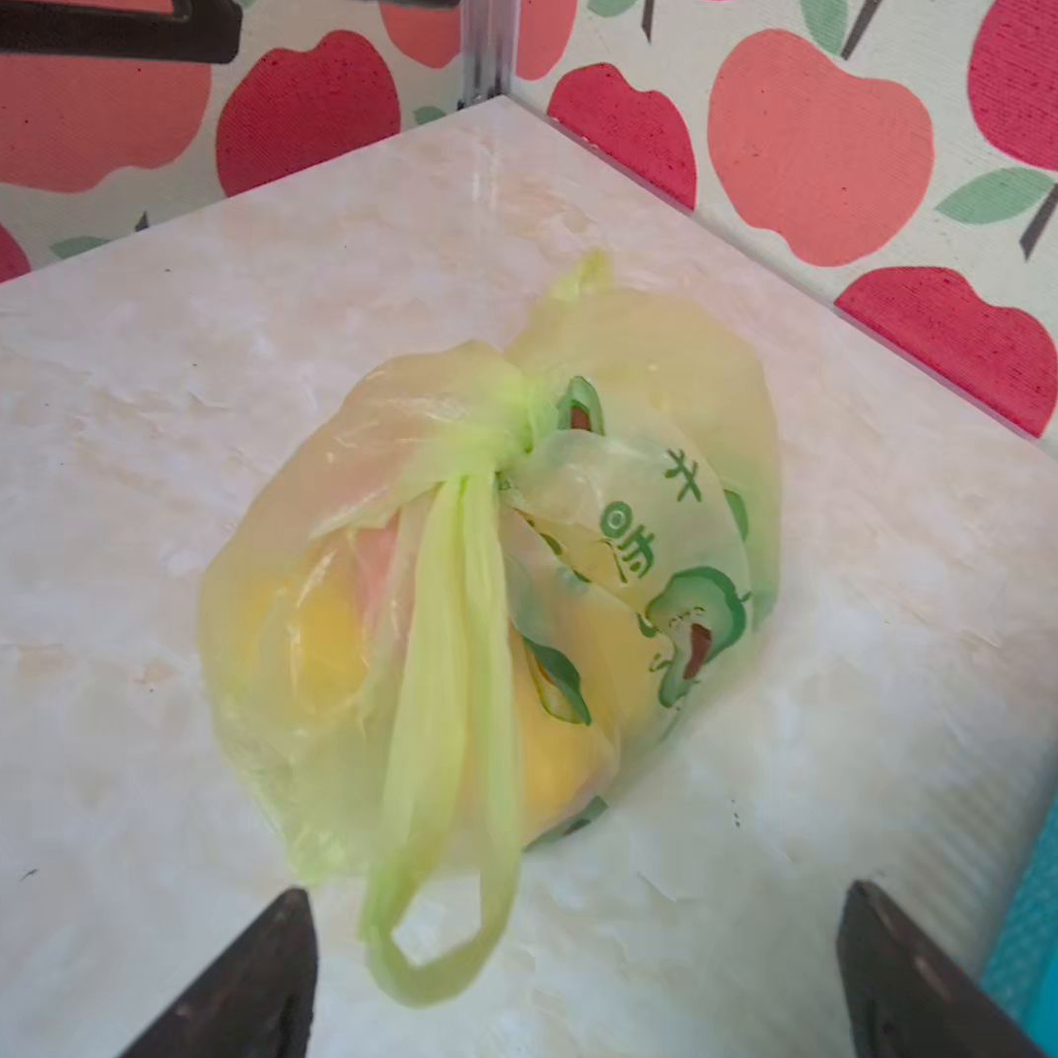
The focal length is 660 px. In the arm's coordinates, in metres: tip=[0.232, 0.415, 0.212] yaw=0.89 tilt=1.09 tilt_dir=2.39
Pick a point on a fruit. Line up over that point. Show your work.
Fruit: pixel (317, 637)
Spot straight below the gripper: (506, 1001)
Offset right in the image ~ -0.069 m
Offset up in the image ~ 0.085 m
Image right, in the arm's axes = (cos(yaw), sin(yaw)) = (cos(0.89), sin(0.89)) = (0.629, 0.777)
Image up, in the arm's axes = (-sin(yaw), cos(yaw)) = (-0.777, 0.629)
Move = offset right * image right + offset up * image up = -0.069 * (0.629, 0.777) + 0.085 * (-0.777, 0.629) = (-0.109, 0.000) m
Goal = tip + move = (0.232, 0.415) + (-0.109, 0.000) = (0.123, 0.415) m
Length of the move = sqrt((-0.109)**2 + 0.000**2) = 0.109 m
Lined up to begin with (within 0.02 m)? 0.109 >= 0.02, so no
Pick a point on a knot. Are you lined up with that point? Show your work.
Knot: pixel (491, 455)
Spot straight below the gripper: (506, 1001)
Offset right in the image ~ -0.019 m
Offset up in the image ~ 0.136 m
Image right, in the arm's axes = (cos(yaw), sin(yaw)) = (cos(0.89), sin(0.89)) = (0.629, 0.777)
Image up, in the arm's axes = (-sin(yaw), cos(yaw)) = (-0.777, 0.629)
Move = offset right * image right + offset up * image up = -0.019 * (0.629, 0.777) + 0.136 * (-0.777, 0.629) = (-0.118, 0.071) m
Goal = tip + move = (0.232, 0.415) + (-0.118, 0.071) = (0.114, 0.486) m
Length of the move = sqrt((-0.118)**2 + 0.071**2) = 0.138 m
Lined up (within 0.02 m)? 0.138 >= 0.02, so no
